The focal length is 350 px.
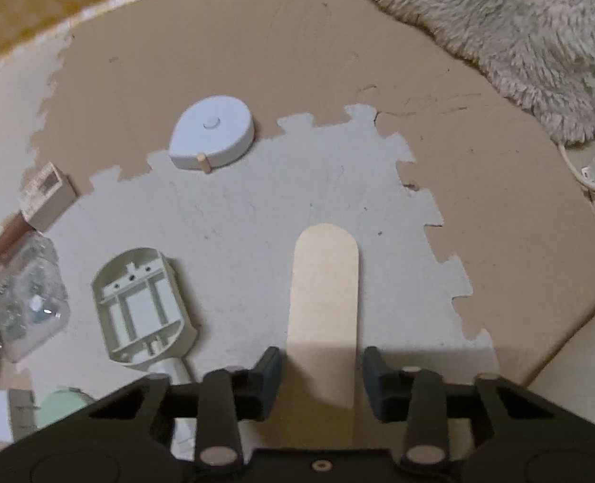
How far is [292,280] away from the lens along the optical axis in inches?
6.90

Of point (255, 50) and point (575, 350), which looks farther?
point (255, 50)

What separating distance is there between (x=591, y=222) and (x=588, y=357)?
13.4 cm

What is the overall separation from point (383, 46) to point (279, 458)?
12.26 inches

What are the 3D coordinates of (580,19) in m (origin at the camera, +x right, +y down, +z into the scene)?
(0.196, -0.167, 0.153)

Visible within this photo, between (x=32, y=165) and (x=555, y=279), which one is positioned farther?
(x=32, y=165)

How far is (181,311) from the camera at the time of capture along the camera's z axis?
165 mm

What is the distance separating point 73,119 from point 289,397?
0.285 m

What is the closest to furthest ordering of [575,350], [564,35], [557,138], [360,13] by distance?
[575,350] → [564,35] → [557,138] → [360,13]

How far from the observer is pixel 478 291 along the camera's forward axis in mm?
185

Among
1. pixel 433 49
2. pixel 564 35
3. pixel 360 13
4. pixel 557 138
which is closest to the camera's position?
pixel 564 35

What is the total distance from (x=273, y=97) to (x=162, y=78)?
0.104 meters

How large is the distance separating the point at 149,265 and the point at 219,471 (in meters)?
0.151

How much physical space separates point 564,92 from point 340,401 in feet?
0.921

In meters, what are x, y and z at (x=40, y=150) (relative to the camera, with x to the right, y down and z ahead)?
(-0.228, -0.084, 0.244)

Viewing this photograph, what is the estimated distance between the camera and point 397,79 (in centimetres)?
25.3

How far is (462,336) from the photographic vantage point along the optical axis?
0.175m

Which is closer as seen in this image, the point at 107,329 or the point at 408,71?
the point at 107,329

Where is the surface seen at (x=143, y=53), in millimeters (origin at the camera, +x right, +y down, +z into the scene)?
(-150, -181, 282)

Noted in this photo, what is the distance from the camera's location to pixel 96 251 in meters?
0.203

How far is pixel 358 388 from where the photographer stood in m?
0.164

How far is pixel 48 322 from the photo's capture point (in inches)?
7.30

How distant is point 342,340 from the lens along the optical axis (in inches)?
6.43
